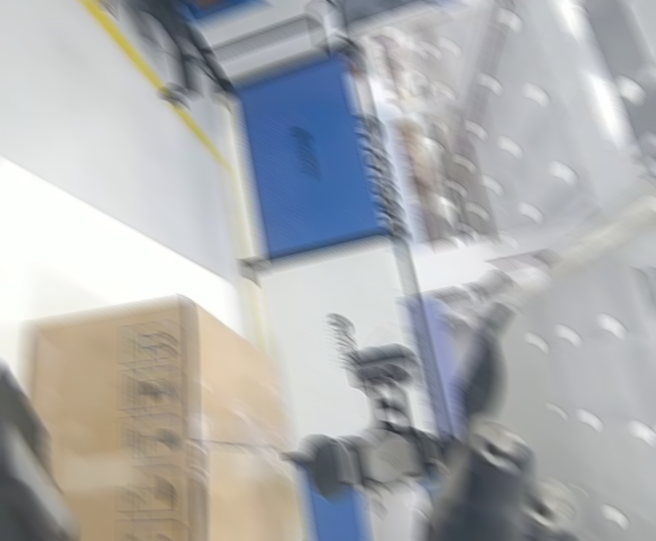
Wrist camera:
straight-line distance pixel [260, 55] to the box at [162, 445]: 3.77 m
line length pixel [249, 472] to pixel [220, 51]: 3.43 m
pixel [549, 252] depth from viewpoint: 5.57 m
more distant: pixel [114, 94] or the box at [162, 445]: pixel [114, 94]
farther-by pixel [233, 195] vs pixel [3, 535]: 3.55 m
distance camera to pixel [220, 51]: 3.34 m
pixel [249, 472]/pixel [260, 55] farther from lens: pixel [260, 55]
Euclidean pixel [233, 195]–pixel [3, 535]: 3.66 m
